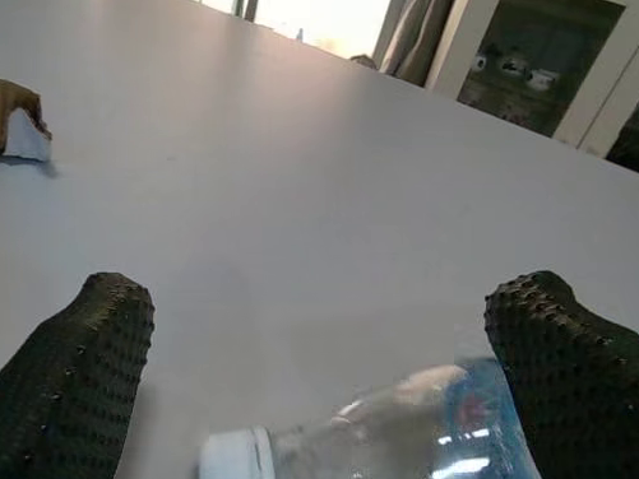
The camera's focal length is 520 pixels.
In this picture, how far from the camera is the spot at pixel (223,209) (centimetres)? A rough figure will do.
23 cm

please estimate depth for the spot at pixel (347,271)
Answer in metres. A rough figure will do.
0.21 m

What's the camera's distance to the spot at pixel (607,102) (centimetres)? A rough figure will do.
105 cm

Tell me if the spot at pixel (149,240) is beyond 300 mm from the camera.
no

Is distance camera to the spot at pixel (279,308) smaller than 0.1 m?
no

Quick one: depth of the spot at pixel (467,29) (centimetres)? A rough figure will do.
105 cm

